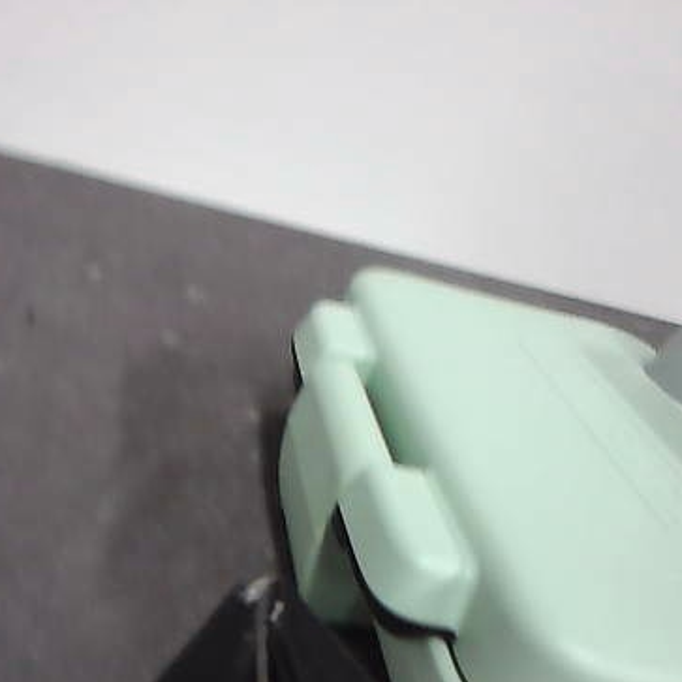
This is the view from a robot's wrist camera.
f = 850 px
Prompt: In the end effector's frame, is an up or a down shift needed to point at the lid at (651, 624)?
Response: down

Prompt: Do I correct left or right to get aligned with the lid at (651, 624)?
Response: right

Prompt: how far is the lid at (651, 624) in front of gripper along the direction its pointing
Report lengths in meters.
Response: about 0.084 meters

